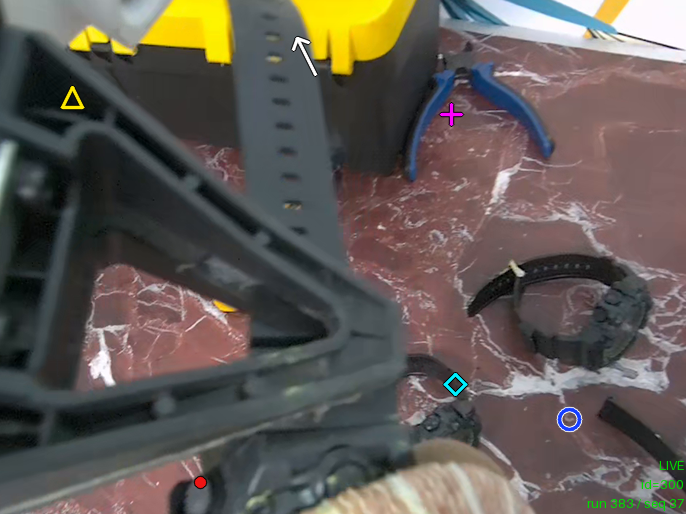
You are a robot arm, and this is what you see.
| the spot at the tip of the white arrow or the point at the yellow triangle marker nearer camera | the point at the yellow triangle marker |
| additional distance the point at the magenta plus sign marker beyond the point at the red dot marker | 40.6 cm |
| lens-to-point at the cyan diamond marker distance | 35.0 cm |
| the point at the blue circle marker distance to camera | 33.0 cm |
